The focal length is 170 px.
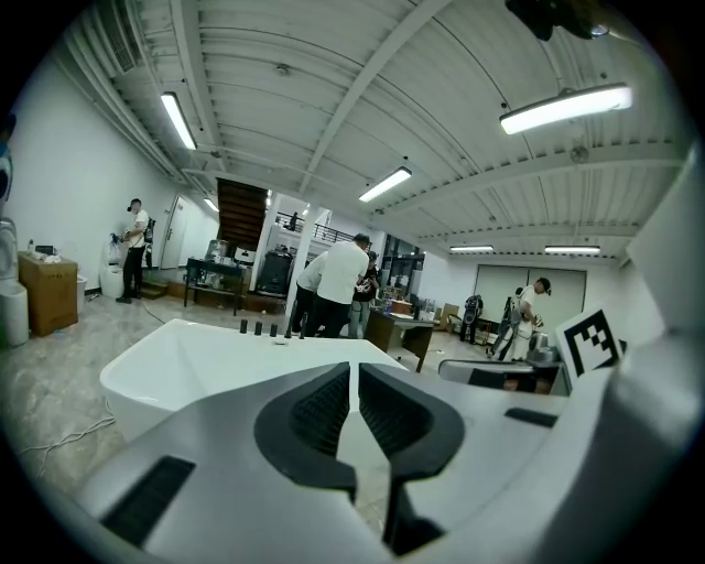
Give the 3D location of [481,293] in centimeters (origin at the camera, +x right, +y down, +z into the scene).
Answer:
(465.3, 44.1, 506.5)

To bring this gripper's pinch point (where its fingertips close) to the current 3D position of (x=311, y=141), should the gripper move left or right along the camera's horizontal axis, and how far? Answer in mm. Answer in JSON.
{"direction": "left", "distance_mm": 614}

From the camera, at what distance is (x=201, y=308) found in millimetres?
2441

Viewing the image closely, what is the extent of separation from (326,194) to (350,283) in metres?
2.922

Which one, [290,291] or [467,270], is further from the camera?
[467,270]

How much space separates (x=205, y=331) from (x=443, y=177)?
3.349m

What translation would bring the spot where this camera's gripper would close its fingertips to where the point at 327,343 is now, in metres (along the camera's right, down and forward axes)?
(-0.196, 0.425, 1.120)

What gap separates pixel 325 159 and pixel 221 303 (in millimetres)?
3416

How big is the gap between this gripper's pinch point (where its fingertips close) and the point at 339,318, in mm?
1765

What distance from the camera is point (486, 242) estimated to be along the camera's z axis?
13.116 feet

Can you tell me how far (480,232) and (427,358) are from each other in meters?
3.311

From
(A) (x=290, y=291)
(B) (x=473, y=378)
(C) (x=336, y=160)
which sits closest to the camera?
(B) (x=473, y=378)

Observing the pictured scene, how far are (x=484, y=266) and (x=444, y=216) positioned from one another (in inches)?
130.14

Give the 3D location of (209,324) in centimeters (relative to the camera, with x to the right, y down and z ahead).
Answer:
(-215.7, 65.6, 202.7)

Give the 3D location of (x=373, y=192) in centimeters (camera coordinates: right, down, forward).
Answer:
(36.9, -150.5, 259.1)

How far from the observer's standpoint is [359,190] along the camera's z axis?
127.13 inches

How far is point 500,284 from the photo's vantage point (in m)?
4.538

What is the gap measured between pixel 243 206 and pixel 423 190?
4.375 meters

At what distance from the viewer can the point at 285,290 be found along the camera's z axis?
12.583ft

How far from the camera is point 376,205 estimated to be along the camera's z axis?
12.291ft

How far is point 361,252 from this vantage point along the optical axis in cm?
179.0

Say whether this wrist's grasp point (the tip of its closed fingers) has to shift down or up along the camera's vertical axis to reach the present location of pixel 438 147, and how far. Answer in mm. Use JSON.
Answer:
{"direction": "up", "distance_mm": 1753}

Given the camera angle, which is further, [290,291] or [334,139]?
[290,291]

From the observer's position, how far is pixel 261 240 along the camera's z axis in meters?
3.472

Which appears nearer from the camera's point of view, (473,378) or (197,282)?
(473,378)

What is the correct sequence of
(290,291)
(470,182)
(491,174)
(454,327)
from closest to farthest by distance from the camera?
(491,174), (470,182), (290,291), (454,327)

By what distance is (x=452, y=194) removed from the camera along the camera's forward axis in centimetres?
224.9
